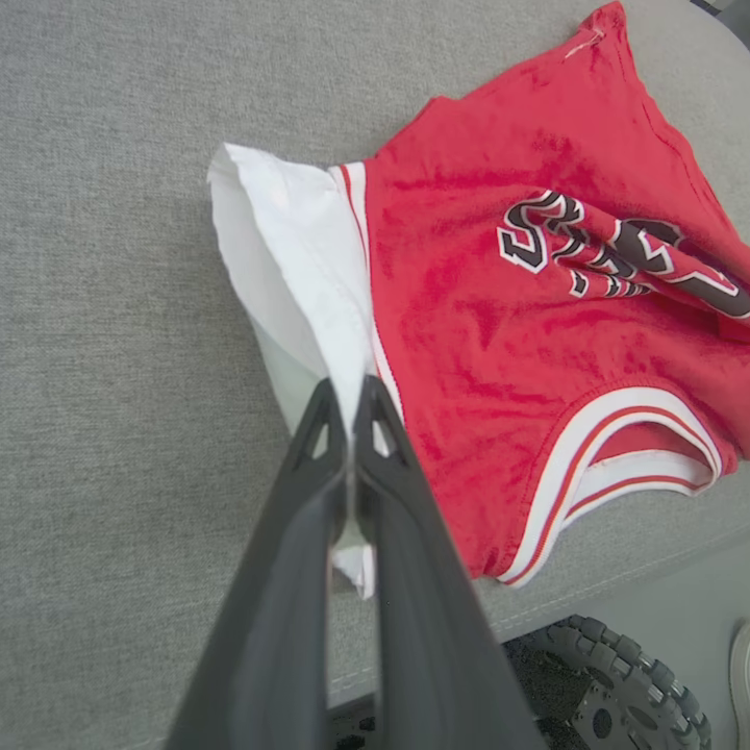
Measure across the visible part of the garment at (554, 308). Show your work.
Physical size ~ 23.5 cm
Endpoints: (433, 100), (660, 488)
Apparent size = sqrt((660 - 433)**2 + (488 - 100)**2) = 450 px
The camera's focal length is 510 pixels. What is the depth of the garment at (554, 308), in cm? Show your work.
Depth = focal length * physical size / apparent size = 510 * 23.5 / 450 = 26.6 cm
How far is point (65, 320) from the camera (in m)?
0.165
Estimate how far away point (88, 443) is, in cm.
16.3
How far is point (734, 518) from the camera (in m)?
0.306
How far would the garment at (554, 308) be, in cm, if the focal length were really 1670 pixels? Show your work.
Depth = focal length * physical size / apparent size = 1670 * 23.5 / 450 = 87.2 cm
